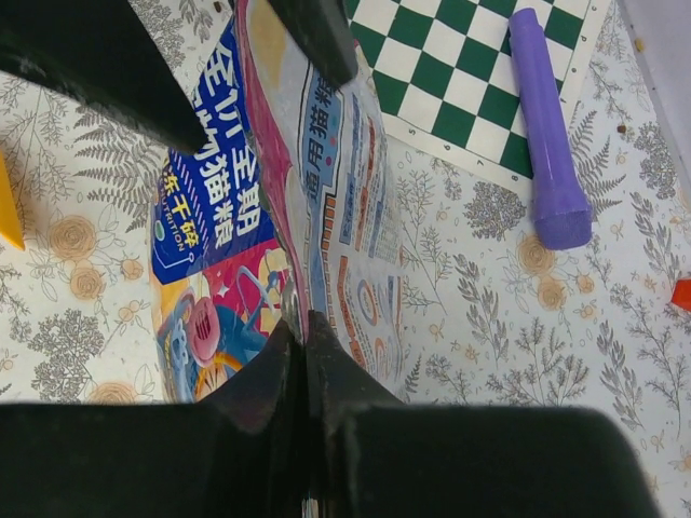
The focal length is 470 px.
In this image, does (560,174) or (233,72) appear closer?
(233,72)

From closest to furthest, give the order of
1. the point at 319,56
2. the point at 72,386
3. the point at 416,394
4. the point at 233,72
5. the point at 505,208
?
the point at 319,56 → the point at 233,72 → the point at 72,386 → the point at 416,394 → the point at 505,208

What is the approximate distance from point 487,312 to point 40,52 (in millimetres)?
419

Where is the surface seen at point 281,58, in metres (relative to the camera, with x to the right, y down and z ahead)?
(-0.022, -0.067, 0.156)

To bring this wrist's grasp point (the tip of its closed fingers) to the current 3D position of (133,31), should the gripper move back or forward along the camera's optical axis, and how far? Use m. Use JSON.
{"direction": "back", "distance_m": 0.026}

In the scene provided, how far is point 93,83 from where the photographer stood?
4.13 inches

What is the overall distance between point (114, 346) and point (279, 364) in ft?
1.110

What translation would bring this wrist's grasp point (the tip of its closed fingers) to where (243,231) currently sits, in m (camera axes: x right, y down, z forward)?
(-0.029, -0.031, 0.043)

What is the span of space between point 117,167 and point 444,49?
332 mm

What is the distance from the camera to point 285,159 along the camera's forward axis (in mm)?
151

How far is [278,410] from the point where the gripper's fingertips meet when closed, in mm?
73

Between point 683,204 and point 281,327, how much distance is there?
533mm

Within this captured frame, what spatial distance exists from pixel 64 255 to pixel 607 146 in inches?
20.91

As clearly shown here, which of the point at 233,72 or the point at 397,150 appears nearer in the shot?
the point at 233,72

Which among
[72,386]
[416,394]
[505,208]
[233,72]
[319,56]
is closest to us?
[319,56]

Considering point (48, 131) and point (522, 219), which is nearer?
point (48, 131)

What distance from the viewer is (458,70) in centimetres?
47.0

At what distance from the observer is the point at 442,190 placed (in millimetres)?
455

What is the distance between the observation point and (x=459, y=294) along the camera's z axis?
447 millimetres

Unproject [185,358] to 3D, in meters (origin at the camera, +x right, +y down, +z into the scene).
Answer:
(-0.082, 0.051, 0.230)

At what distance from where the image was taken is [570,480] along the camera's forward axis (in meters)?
0.031

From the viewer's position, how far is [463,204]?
458 mm

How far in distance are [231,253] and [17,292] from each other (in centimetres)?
28.3

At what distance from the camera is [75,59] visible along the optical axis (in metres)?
0.101

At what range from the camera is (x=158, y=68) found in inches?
5.08

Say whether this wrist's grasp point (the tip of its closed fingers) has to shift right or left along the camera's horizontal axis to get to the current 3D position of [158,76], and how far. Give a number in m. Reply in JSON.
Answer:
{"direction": "left", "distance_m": 0.040}

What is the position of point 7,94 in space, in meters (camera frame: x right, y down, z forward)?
(-0.296, -0.144, 0.382)
